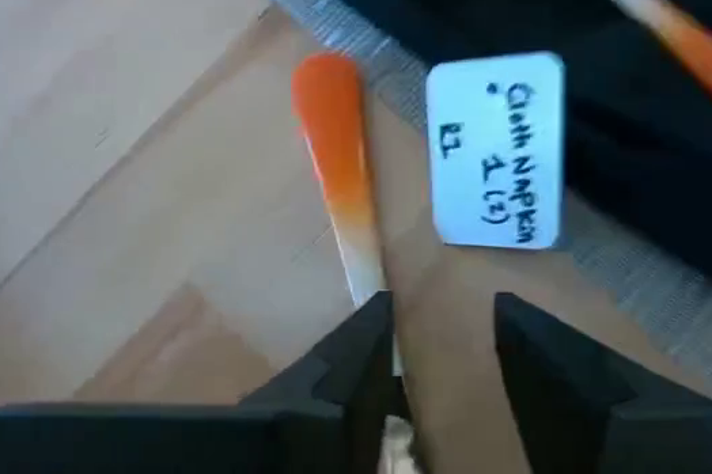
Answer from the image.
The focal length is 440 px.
**If the picture were gradually cropped from its left side, which of the orange-handled metal utensil seen at x=341, y=177 or the white tag seen at x=497, y=148 would survive longer?
A) the orange-handled metal utensil
B) the white tag**
B) the white tag

**Measured horizontally, which is nearer the right border of the photo: the orange-handled metal utensil seen at x=341, y=177 or the white tag seen at x=497, y=148?
A) the orange-handled metal utensil
B) the white tag**
B) the white tag

